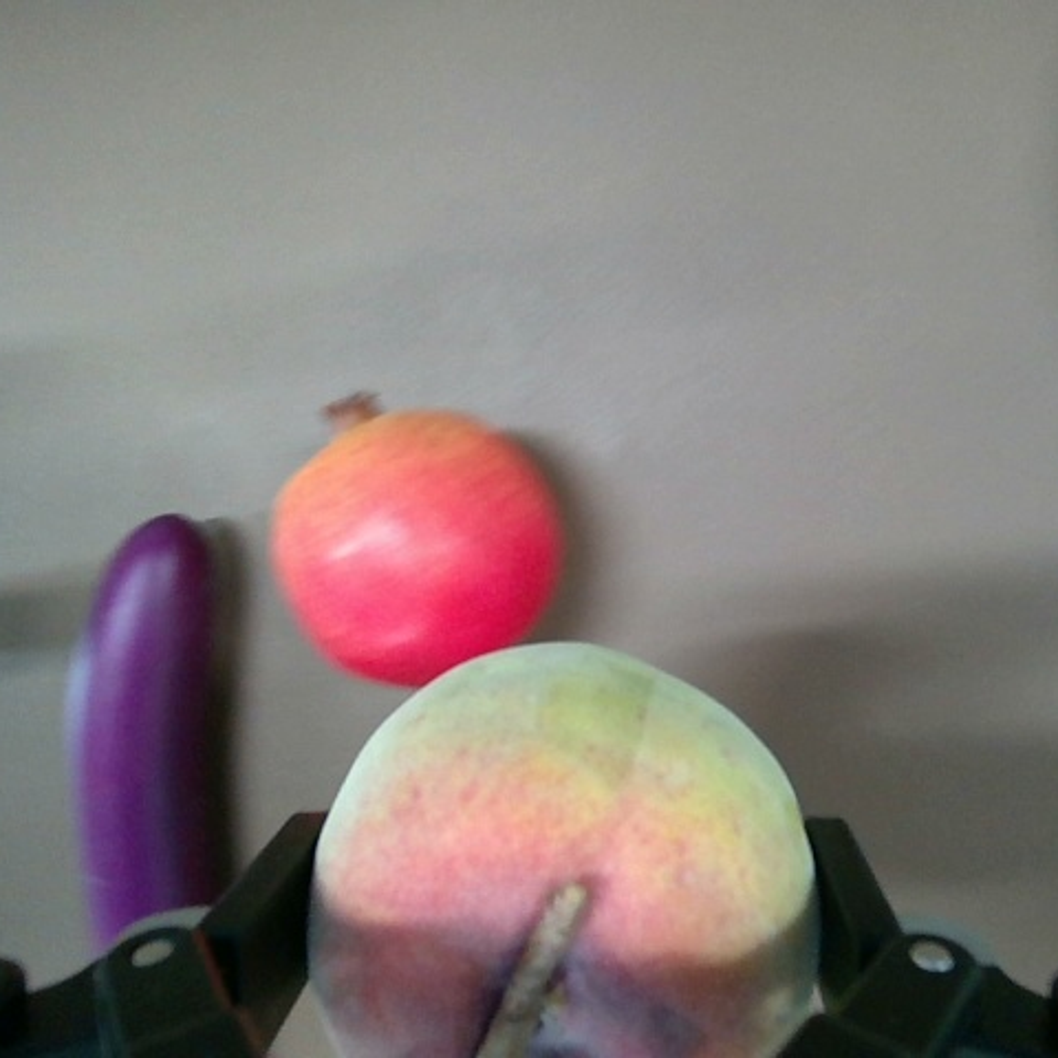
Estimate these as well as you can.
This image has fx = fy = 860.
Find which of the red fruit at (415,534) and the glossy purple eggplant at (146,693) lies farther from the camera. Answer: glossy purple eggplant
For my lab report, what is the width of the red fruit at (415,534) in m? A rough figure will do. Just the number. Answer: 0.08
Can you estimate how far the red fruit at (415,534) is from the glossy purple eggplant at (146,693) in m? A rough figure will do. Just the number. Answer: 0.12
